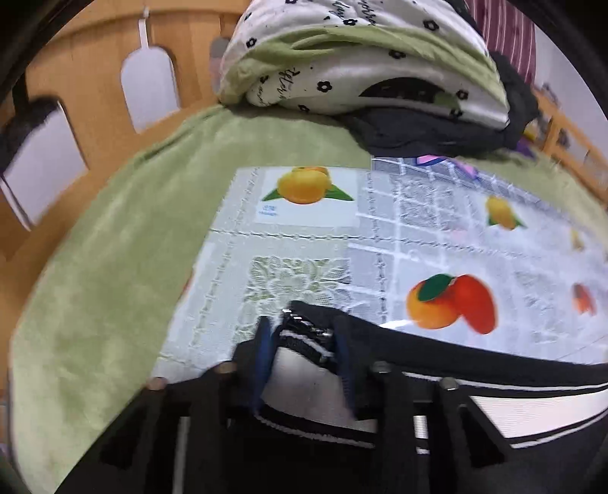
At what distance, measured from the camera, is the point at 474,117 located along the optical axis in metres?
0.277

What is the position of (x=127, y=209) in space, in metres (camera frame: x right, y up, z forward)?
(-0.212, 0.067, 0.224)

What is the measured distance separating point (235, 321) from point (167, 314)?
5.3cm

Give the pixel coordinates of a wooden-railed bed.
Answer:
(95, 76)

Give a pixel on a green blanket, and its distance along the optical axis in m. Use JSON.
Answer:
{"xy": [114, 247], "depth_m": 0.187}

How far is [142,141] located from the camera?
0.998 feet

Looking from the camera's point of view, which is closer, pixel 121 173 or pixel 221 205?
pixel 221 205

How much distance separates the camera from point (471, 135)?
0.292 m

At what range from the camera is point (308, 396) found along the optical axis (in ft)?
0.380

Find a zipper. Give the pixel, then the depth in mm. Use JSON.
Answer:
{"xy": [306, 331], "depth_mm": 125}

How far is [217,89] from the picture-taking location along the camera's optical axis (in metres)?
0.427

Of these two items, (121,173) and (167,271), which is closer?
(167,271)

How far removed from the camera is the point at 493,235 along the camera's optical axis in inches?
7.40

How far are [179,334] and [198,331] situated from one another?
15mm

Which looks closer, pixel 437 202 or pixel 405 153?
pixel 437 202

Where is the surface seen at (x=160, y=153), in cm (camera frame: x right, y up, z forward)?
(-23.1, 18.2, 30.6)

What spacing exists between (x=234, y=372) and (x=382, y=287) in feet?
0.393

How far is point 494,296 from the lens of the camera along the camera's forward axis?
14.6 centimetres

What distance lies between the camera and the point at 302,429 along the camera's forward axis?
0.098 meters

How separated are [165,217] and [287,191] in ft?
0.430

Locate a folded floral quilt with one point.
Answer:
[361,57]
